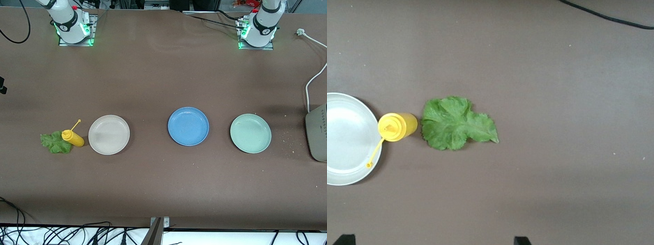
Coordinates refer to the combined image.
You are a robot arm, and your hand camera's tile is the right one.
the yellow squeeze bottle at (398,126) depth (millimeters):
431
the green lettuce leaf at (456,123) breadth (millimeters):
144
